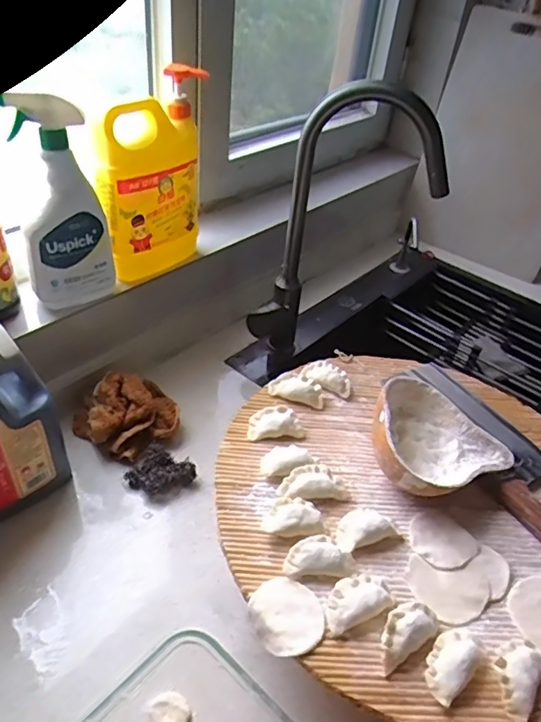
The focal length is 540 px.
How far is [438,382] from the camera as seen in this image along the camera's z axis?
68.1cm

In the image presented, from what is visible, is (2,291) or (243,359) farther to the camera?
(243,359)

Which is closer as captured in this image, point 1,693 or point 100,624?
point 1,693

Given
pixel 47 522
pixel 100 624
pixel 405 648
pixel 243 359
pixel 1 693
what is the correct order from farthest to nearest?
1. pixel 243 359
2. pixel 47 522
3. pixel 100 624
4. pixel 1 693
5. pixel 405 648

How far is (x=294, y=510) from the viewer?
1.604 ft

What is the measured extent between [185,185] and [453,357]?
611 millimetres

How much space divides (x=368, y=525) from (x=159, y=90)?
2.193 feet

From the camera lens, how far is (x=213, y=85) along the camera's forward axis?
0.83 meters

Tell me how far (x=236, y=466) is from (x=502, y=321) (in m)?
0.81

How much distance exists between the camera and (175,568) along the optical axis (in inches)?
23.09

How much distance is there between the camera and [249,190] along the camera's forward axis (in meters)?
1.02

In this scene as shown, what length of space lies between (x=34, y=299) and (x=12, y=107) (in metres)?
0.23

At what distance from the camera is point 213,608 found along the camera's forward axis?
1.824ft

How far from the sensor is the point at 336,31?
1258mm

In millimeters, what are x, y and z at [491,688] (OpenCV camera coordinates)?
(166, 245, 403)

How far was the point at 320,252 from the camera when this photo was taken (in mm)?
1382

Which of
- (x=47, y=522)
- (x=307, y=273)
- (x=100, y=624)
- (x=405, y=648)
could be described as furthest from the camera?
(x=307, y=273)

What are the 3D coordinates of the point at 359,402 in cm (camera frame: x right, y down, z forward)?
(10.5, 4.9, 64.0)

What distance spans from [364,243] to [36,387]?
92.1 cm

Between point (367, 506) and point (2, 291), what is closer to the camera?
point (367, 506)

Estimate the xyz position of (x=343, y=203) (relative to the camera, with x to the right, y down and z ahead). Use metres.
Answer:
(0.172, -0.369, 1.261)

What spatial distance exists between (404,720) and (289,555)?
0.14 m

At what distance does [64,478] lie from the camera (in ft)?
2.15
